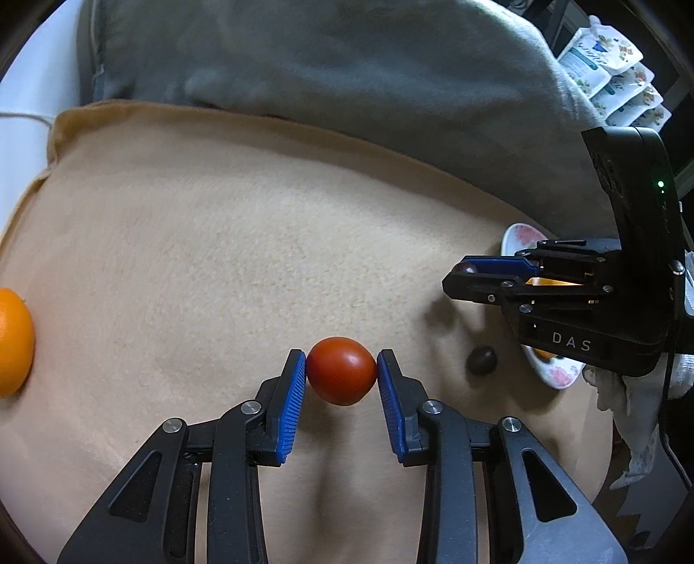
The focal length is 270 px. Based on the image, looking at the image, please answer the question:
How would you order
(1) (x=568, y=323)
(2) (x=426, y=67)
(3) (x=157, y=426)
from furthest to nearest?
(2) (x=426, y=67) > (3) (x=157, y=426) > (1) (x=568, y=323)

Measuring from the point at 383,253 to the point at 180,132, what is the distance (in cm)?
20.8

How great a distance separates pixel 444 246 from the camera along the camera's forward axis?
21.8cm

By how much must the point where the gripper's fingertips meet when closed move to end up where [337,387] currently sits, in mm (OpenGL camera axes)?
(-1, -8, 23)

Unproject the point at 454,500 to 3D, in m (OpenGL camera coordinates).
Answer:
(0.024, -0.046, -0.039)

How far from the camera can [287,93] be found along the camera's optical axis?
162 mm

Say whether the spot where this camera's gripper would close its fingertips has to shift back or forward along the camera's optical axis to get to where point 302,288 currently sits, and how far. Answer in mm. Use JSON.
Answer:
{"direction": "forward", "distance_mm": 34}

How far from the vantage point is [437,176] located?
0.766ft

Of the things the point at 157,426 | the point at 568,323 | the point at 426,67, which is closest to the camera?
the point at 568,323

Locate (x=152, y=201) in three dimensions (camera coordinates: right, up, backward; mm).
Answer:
(-136, 62, -150)

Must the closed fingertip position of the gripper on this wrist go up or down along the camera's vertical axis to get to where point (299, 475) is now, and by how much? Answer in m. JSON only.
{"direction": "down", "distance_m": 0.070}

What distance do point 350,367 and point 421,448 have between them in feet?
0.167

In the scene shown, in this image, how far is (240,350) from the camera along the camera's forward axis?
0.139 meters

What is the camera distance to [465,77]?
139 millimetres

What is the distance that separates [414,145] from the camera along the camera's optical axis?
203 mm

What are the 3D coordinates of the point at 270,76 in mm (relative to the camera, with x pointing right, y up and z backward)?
(-53, 159, -149)

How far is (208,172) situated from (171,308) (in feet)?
0.352

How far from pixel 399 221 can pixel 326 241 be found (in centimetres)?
6.7

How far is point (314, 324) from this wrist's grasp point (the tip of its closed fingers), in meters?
0.035

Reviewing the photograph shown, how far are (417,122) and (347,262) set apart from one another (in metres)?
0.128

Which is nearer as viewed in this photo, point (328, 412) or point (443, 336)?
point (328, 412)

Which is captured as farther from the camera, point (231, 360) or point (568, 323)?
point (231, 360)

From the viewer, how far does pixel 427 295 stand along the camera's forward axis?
19.3cm

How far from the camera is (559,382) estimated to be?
0.574 ft

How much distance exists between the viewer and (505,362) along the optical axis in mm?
195

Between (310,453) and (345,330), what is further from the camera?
(345,330)

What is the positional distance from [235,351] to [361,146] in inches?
7.74
